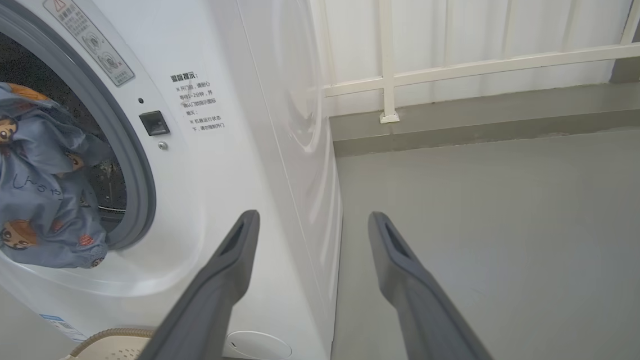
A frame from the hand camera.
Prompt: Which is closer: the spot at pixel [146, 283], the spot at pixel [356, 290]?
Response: the spot at pixel [146, 283]

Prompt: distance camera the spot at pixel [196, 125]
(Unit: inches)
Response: 8.7 in

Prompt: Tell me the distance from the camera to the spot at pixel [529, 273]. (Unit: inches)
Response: 21.7 in

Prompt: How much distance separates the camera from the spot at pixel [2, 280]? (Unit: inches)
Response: 17.2 in

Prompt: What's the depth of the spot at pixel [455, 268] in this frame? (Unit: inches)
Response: 23.3 in

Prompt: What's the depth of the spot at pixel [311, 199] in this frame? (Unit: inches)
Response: 16.1 in

